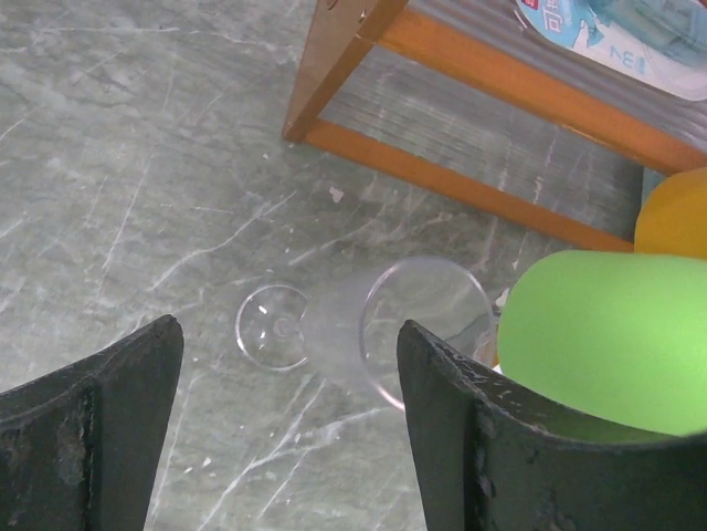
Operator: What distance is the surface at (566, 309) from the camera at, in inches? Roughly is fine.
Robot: approx. 8 in
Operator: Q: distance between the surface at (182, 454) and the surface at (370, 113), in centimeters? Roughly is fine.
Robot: approx. 30 cm
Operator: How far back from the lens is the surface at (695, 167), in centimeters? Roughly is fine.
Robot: approx. 30 cm
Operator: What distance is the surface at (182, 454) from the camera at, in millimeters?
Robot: approx. 317 mm
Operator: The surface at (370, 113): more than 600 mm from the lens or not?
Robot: no
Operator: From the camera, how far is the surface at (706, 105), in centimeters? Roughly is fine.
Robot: approx. 32 cm
